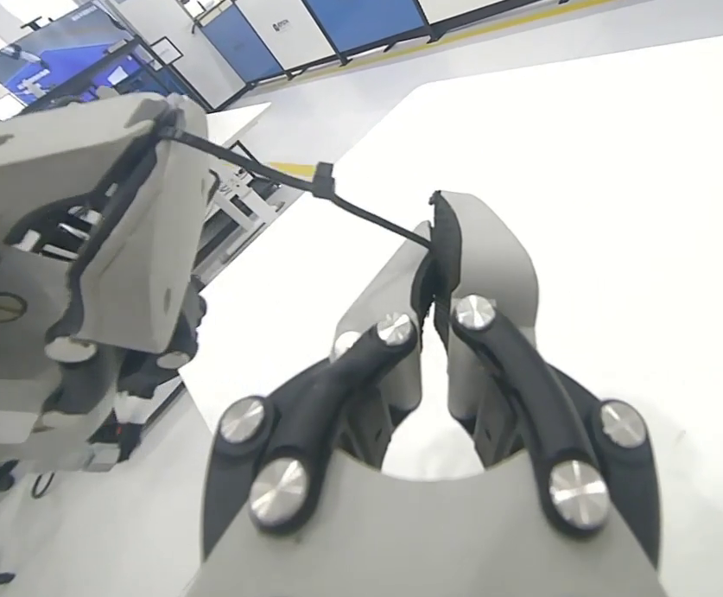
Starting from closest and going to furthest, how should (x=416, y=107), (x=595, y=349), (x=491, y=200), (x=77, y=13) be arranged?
(x=595, y=349), (x=491, y=200), (x=416, y=107), (x=77, y=13)

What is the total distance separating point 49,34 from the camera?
341.2cm

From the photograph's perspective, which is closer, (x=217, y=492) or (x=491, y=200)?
(x=217, y=492)

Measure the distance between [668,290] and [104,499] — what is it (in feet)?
6.935

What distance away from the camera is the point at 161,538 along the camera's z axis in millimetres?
1569

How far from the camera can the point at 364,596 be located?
59 millimetres

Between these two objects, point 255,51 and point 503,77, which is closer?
point 503,77

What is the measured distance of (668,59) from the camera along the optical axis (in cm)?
30.4

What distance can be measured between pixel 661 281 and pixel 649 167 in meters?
0.116

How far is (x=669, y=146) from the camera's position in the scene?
0.256 meters

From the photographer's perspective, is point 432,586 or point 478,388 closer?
point 432,586

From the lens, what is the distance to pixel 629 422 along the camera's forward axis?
0.065 m

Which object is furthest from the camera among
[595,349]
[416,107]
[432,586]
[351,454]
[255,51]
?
[255,51]

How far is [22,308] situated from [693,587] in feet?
0.831

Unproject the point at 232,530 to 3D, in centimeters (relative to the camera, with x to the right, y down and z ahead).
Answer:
(-1.6, 3.1, 6.9)

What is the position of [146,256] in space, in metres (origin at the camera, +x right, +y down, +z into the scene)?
(-0.043, -0.011, 0.095)

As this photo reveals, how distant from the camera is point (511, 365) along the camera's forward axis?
75 millimetres

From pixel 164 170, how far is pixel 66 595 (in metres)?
2.038

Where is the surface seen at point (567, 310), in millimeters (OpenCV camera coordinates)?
(143, 10, 250)

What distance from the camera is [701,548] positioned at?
157mm

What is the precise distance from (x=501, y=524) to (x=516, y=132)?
0.426 m

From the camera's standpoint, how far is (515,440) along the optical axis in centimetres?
7.5
